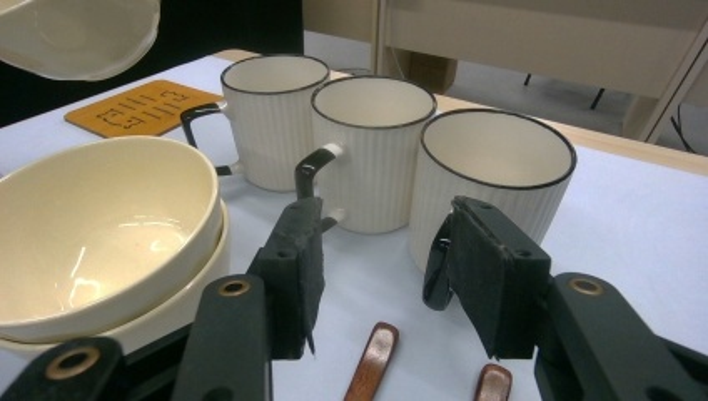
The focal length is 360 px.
i need the depth for the surface at 151,146
In mm, please. A rough figure will do.
Roughly 216 mm from the viewpoint.

How much is the distance from the surface at 298,234 to the surface at 411,371 (mm)? A rough figure will do.
Estimated: 154 mm.

Calculate the distance from the surface at 80,258 to the surface at 161,121. In mm, please. A rough figure will do.
It's about 262 mm.

Given the surface at 65,136 and the surface at 80,258, return the one farther from the camera.
The surface at 65,136 is further.

